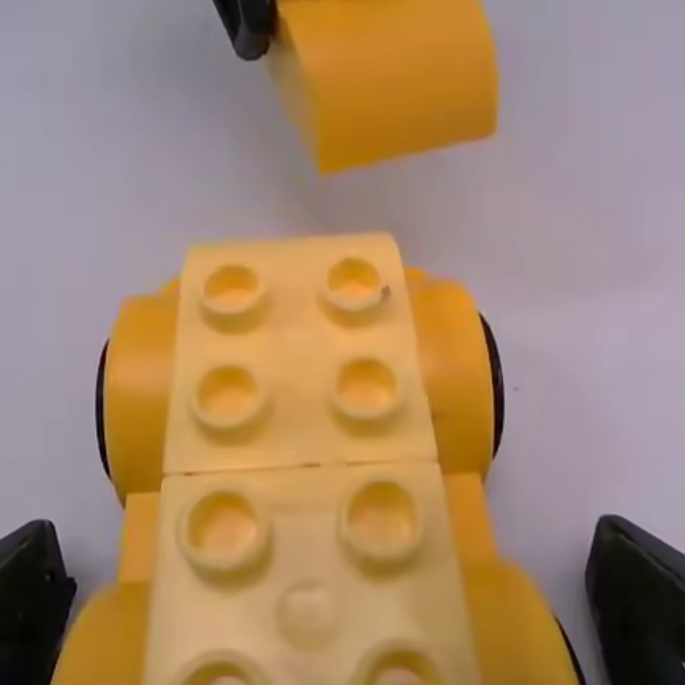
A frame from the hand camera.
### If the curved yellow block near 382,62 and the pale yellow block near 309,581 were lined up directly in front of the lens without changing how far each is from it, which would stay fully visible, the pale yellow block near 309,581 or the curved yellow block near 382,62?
the pale yellow block

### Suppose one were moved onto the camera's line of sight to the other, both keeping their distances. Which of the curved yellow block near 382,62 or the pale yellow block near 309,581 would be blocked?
the curved yellow block

